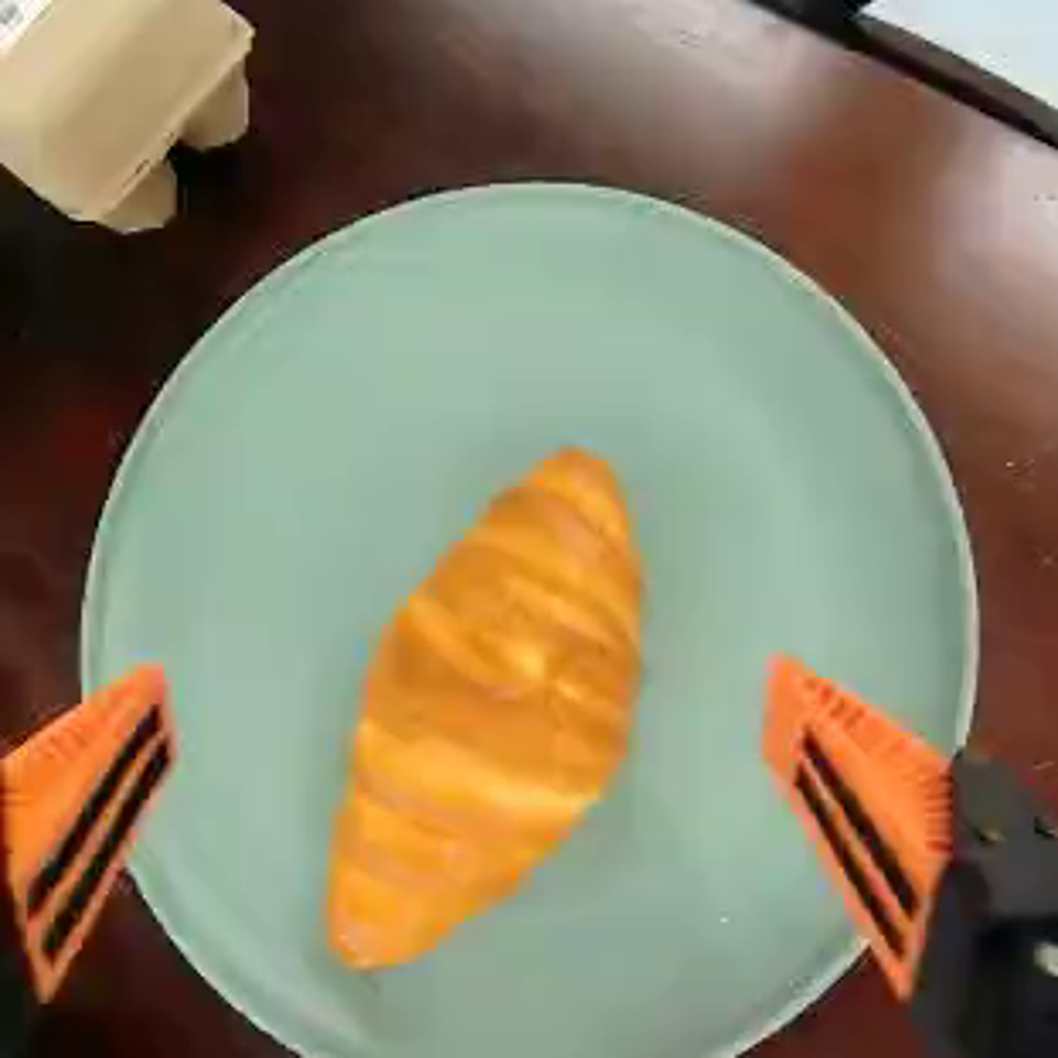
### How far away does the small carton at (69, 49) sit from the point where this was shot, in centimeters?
The camera is 27 cm from the small carton at (69, 49).

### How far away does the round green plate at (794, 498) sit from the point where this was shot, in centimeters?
The camera is 22 cm from the round green plate at (794, 498).

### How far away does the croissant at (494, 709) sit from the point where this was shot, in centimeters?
The camera is 19 cm from the croissant at (494, 709).

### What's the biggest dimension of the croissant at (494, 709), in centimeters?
I make the croissant at (494, 709) about 12 cm.

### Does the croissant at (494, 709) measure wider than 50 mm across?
yes

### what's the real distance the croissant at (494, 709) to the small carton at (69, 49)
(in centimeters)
Somewhere around 25 cm.

